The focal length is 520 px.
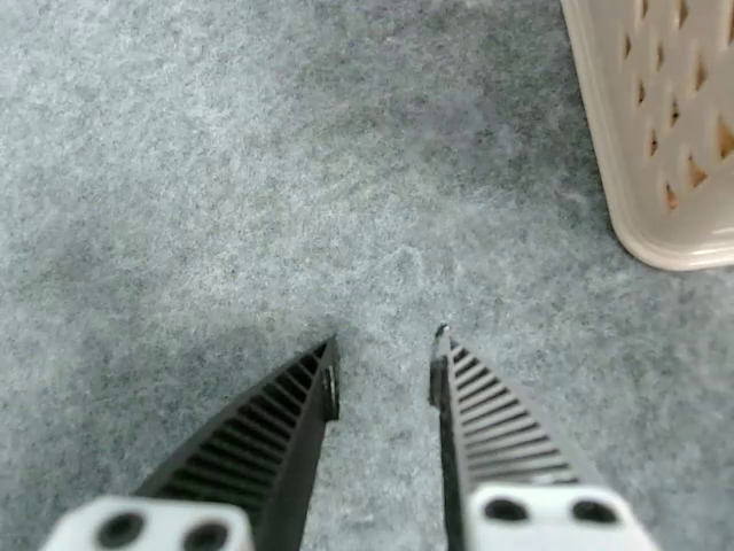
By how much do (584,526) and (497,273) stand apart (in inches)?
4.17

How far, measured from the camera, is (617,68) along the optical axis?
0.155 meters

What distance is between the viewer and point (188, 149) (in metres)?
0.204

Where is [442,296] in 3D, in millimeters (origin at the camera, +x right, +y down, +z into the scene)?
(25, 7, 170)

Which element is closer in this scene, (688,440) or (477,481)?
(477,481)

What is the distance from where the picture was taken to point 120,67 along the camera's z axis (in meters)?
0.221

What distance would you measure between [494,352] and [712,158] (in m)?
0.078

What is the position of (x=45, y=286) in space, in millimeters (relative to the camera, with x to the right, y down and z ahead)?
(-123, 5, 200)

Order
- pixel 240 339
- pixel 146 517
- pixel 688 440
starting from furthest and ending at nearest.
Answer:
pixel 240 339 > pixel 688 440 > pixel 146 517

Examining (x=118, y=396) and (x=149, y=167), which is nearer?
(x=118, y=396)

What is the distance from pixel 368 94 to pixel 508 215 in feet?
0.230

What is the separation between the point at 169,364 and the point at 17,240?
0.285 ft

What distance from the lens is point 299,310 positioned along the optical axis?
17.8 cm

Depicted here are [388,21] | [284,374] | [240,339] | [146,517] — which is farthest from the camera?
[388,21]

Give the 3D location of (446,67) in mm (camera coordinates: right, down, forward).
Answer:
(30, -76, 192)

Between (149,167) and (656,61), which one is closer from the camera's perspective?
(656,61)

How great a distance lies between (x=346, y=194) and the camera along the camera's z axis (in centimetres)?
18.6

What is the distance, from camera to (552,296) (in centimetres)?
16.4

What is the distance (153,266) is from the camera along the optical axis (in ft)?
0.634

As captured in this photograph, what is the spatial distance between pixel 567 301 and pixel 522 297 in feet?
0.044

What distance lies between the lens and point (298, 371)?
0.409 feet

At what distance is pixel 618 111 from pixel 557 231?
4.0 centimetres

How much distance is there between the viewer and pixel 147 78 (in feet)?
0.710
